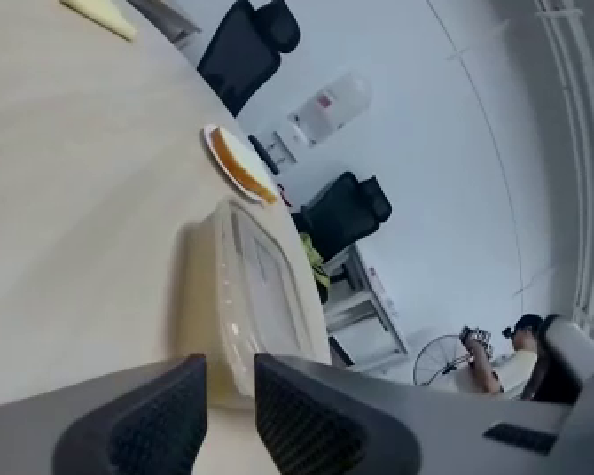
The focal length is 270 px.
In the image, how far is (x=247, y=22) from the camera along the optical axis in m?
0.809

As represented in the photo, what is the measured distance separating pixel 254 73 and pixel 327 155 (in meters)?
0.822

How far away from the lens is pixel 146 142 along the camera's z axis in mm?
220

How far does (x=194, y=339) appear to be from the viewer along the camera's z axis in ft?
0.480

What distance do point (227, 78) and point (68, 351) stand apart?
114.5 centimetres

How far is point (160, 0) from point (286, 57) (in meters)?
0.884

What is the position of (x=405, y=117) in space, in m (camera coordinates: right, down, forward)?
(0.749, -0.781, 1.722)

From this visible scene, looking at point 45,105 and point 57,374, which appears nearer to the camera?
point 57,374

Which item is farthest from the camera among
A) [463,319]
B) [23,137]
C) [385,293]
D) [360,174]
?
[463,319]

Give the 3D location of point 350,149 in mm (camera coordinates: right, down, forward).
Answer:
(370, -582, 1787)

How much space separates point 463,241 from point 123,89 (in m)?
2.531

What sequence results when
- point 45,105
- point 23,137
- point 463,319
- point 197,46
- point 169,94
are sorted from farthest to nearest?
point 463,319 > point 197,46 > point 169,94 > point 45,105 > point 23,137

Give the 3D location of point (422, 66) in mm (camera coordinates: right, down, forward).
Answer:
(876, -1089, 1578)

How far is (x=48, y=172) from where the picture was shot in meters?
0.108

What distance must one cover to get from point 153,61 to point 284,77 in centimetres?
139.3

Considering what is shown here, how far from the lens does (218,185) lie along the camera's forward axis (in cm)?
32.6

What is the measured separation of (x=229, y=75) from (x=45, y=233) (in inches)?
43.37

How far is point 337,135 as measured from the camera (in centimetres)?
174.0

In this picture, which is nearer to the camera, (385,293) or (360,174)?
(360,174)

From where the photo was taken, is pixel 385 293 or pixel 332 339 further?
pixel 332 339

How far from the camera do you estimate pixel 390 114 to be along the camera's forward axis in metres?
1.705

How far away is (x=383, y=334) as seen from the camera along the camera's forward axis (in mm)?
2602

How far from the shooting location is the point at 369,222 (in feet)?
6.409
